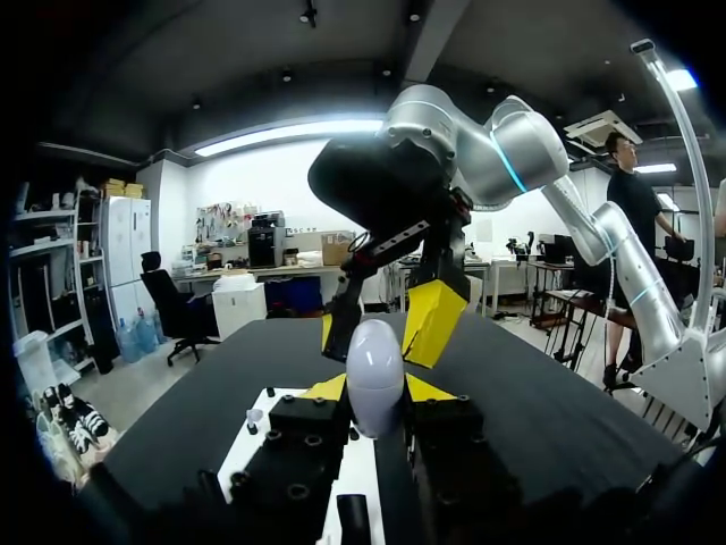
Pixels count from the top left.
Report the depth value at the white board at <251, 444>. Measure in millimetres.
193 mm.
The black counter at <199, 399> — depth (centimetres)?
26.1 cm.
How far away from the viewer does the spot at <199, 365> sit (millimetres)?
363 mm.
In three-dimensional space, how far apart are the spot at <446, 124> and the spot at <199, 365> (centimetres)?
57.3 cm.
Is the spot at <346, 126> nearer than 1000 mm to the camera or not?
No.
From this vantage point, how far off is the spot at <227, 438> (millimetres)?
200 mm.
